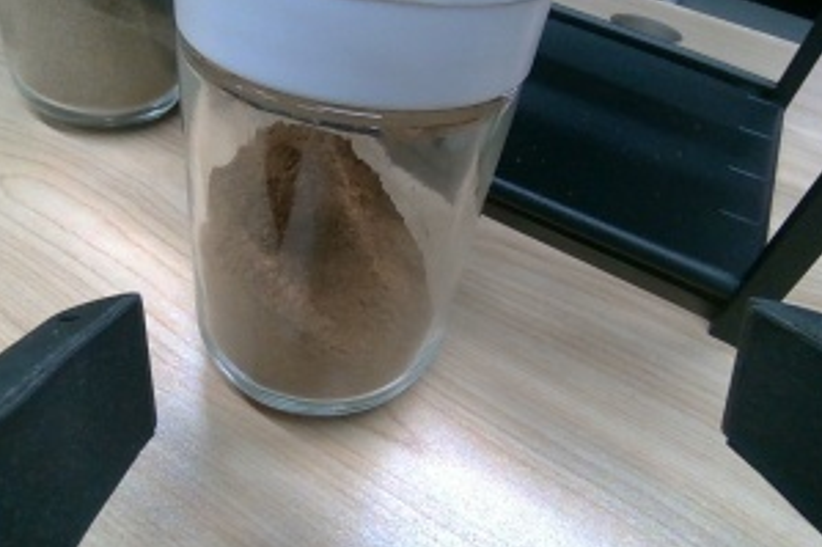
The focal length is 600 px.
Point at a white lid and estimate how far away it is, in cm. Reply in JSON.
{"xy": [386, 26], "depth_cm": 7.4}
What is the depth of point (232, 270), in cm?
11.2
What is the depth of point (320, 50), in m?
0.08
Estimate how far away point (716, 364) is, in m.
0.17
